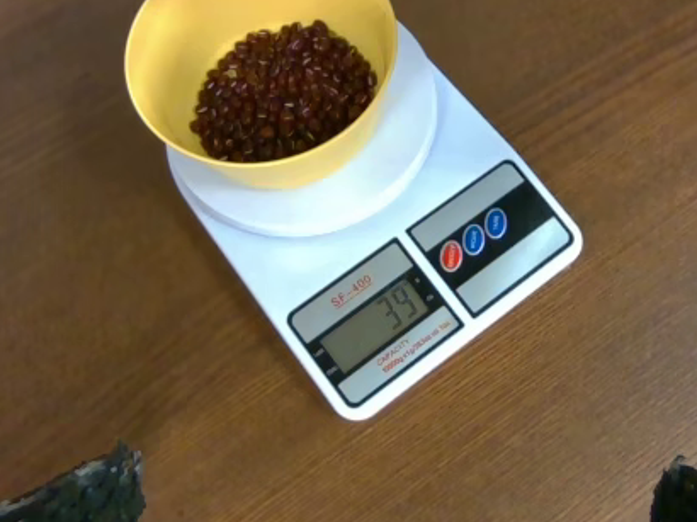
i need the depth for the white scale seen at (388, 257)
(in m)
0.276 m
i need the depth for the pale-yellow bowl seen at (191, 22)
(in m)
0.265 m
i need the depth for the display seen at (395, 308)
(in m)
0.272 m
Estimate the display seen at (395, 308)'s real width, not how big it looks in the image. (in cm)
2.1 cm
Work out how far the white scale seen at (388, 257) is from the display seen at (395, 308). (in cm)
2.6 cm
